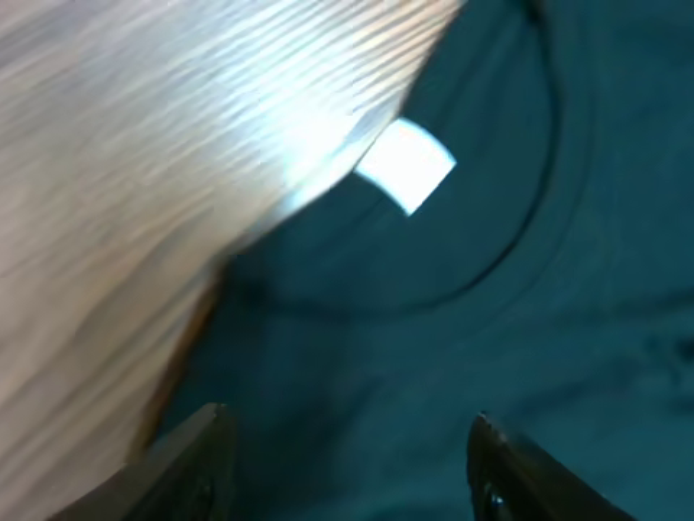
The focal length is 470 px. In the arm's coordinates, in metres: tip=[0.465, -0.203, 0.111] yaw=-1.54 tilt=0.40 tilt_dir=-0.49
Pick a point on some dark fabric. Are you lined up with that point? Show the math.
Dark fabric: pixel (584, 290)
Spot straight below the gripper: (298, 307)
Offset right in the picture ≈ 0.147 m
Offset up in the picture ≈ 0.004 m
Picture right, in the arm's axes = (cos(yaw), sin(yaw)) = (cos(-1.54), sin(-1.54)) = (0.031, -1.000)
Picture up, in the arm's axes = (-sin(yaw), cos(yaw)) = (1.000, 0.031)
Move = offset right × picture right + offset up × picture up = 0.147 × (0.031, -1.000) + 0.004 × (1.000, 0.031) = (0.009, -0.147) m
Goal = tip + move = (0.465, -0.203) + (0.009, -0.147) = (0.474, -0.350) m
Distance to move = √(0.009² + (-0.147)²) = 0.147 m
Lined up (within 0.02 m)? 0.147 ≥ 0.02, so no
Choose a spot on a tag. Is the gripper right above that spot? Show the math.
Tag: pixel (407, 164)
Spot straight below the gripper: (298, 307)
Offset right in the picture ≈ 0.049 m
Offset up in the picture ≈ 0.065 m
Picture right, in the arm's axes = (cos(yaw), sin(yaw)) = (cos(-1.54), sin(-1.54)) = (0.031, -1.000)
Picture up, in the arm's axes = (-sin(yaw), cos(yaw)) = (1.000, 0.031)
Move = offset right × picture right + offset up × picture up = 0.049 × (0.031, -1.000) + 0.065 × (1.000, 0.031) = (0.067, -0.047) m
Goal = tip + move = (0.465, -0.203) + (0.067, -0.047) = (0.532, -0.250) m
Distance to move = √(0.067² + (-0.047)²) = 0.082 m
Lined up (within 0.02 m)? 0.082 ≥ 0.02, so no
